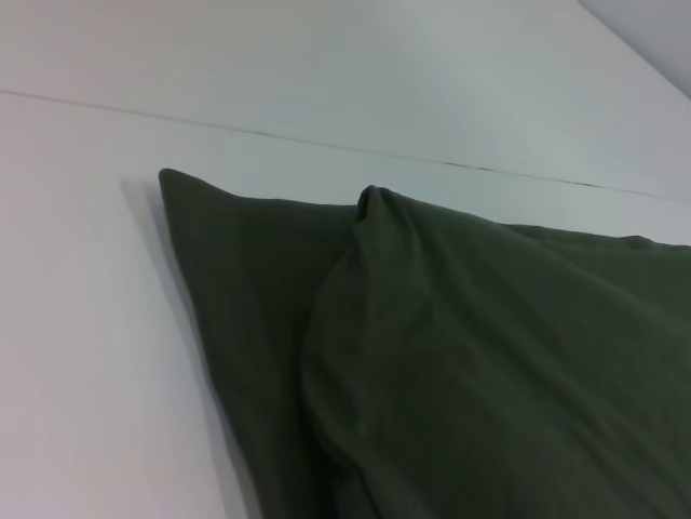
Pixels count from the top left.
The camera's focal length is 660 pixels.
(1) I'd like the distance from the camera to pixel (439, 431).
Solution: Somewhere near 0.258 meters.
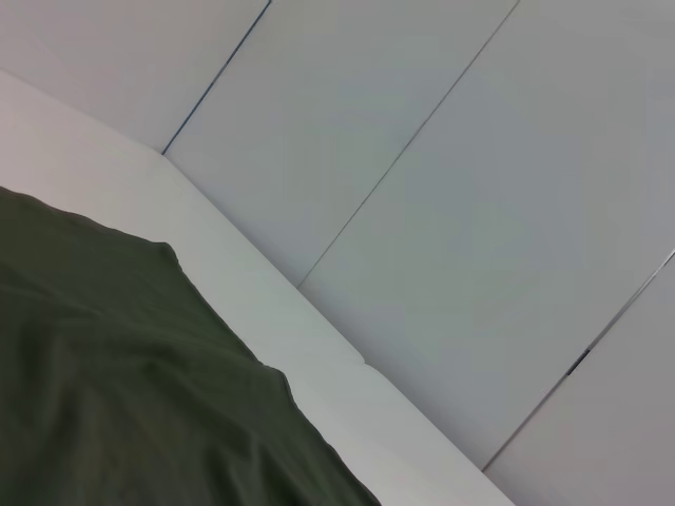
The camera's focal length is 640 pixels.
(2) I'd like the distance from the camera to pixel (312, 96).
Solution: Somewhere near 1.087 meters.
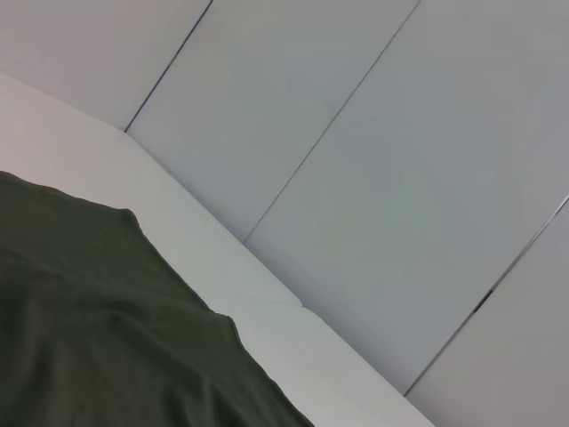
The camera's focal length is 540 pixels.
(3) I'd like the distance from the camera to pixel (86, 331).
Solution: Somewhere near 0.401 meters.
